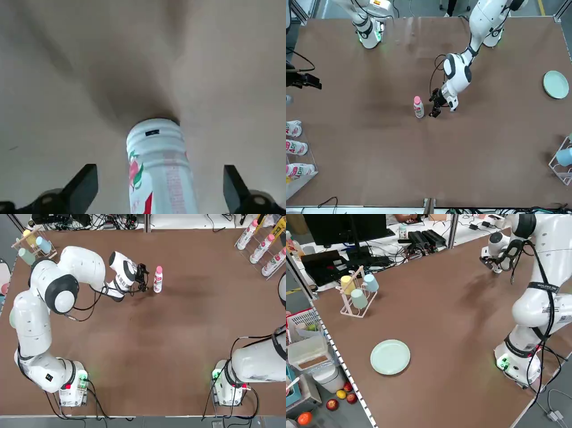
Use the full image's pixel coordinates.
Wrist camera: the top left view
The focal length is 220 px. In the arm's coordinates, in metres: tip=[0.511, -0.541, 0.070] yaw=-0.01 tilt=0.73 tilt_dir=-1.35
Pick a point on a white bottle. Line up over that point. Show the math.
White bottle: pixel (161, 184)
Going straight down, the gripper lands at: (149, 94)
Error right in the picture ≈ -0.002 m
Error up in the picture ≈ -0.037 m
Picture right, in the arm's axes = (cos(yaw), sin(yaw)) = (cos(-0.01), sin(-0.01)) = (1.000, -0.010)
Picture up, in the arm's axes = (-sin(yaw), cos(yaw)) = (0.010, 1.000)
Move = error right · picture right + error up · picture up = -0.002 · (1.000, -0.010) + (-0.037) · (0.010, 1.000) = (-0.002, -0.037) m
Goal = tip + move = (0.511, -0.541) + (-0.002, -0.037) = (0.509, -0.578) m
Distance to move = √((-0.002)² + (-0.037)²) = 0.037 m
Lined up to begin with (within 0.02 m)? 0.037 ≥ 0.02, so no
